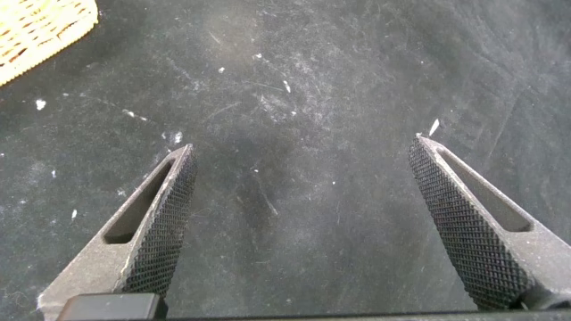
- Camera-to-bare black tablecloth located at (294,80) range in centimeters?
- 25.0 cm, roughly.
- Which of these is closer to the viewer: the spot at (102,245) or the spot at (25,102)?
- The spot at (102,245) is closest.
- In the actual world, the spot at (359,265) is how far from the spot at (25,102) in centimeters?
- About 25.4 cm apart.
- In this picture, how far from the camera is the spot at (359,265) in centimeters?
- It's 20.9 cm away.
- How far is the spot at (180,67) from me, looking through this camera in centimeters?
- Somewhere near 22.6 cm.
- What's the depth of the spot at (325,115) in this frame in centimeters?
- Maybe 24.6 cm.
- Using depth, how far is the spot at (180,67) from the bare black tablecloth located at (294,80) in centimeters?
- 9.4 cm or so.
